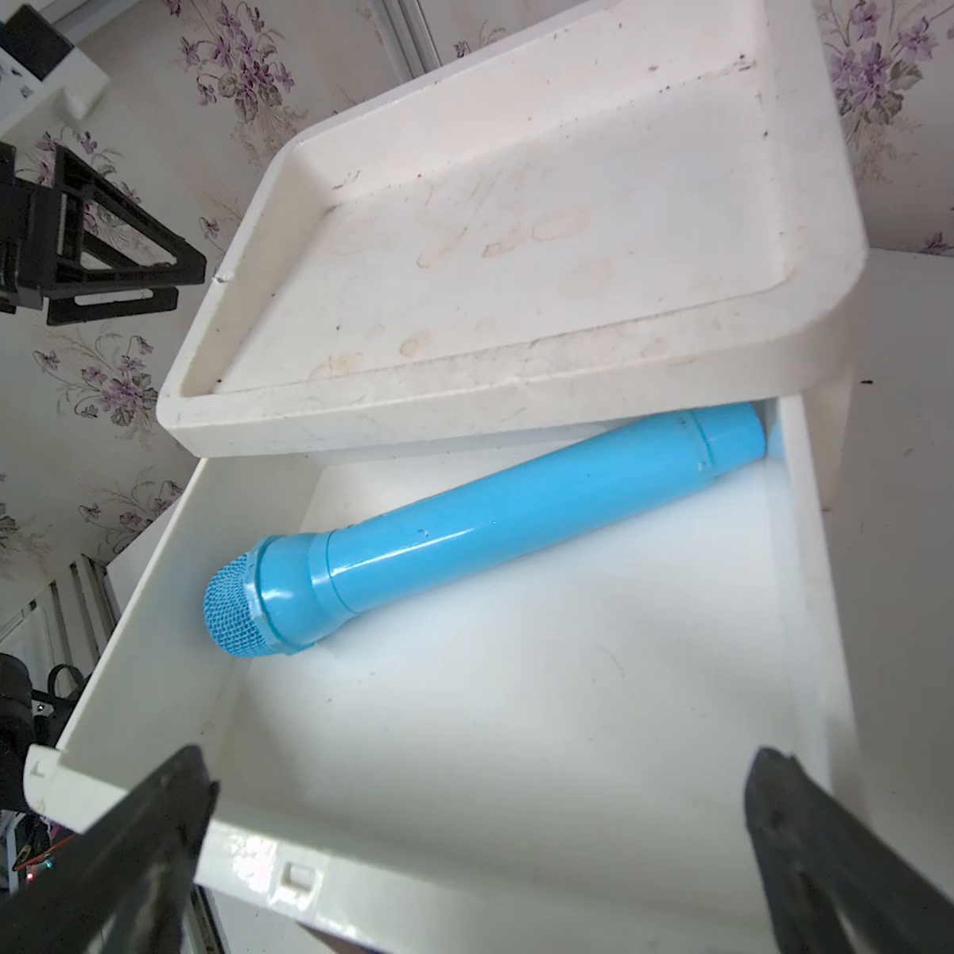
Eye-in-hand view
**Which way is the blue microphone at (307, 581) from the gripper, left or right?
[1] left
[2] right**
1

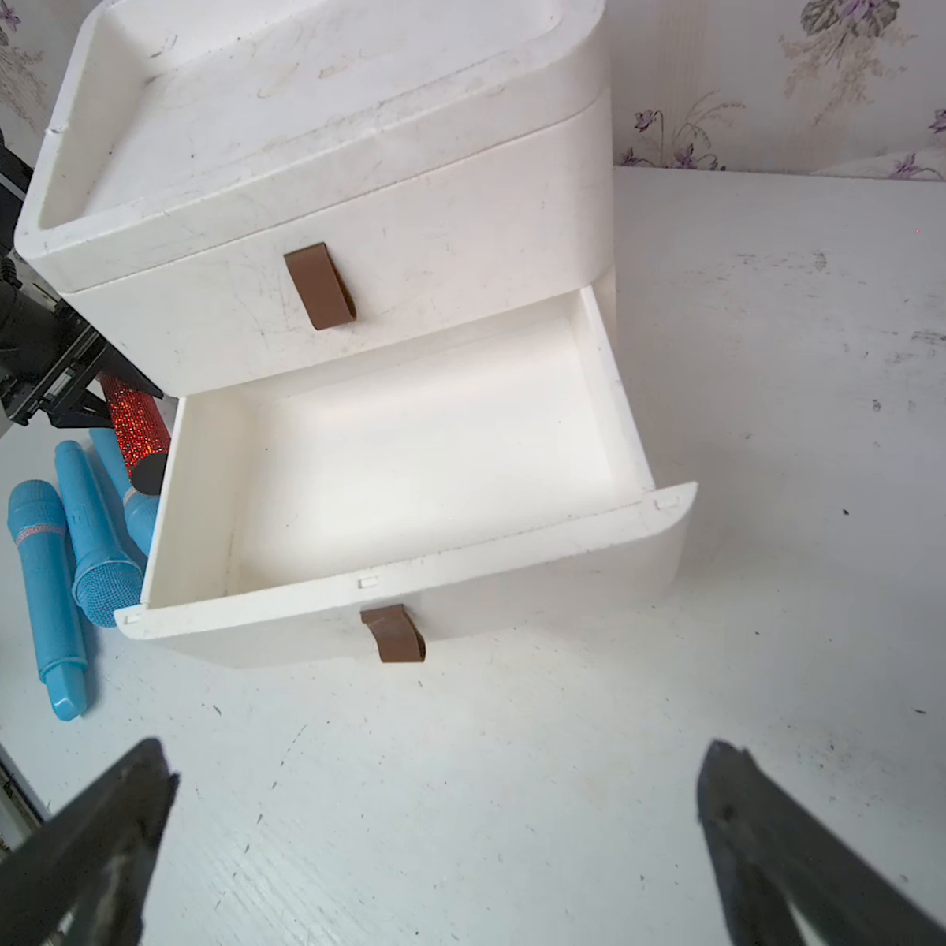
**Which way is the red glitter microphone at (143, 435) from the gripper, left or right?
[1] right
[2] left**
2

